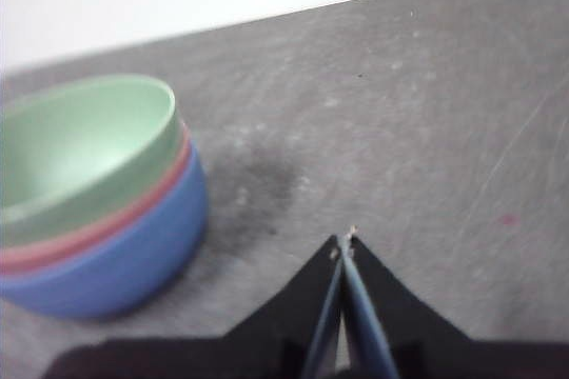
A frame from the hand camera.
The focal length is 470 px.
Between the red bowl located at x=34, y=256 and the green bowl located at x=87, y=143, my fingertips are closest to the red bowl.
The TCP reaches the blue bowl located at x=104, y=280 after a tool-frame translation of 13.1 cm to the left, 8.7 cm down and 10.5 cm forward.
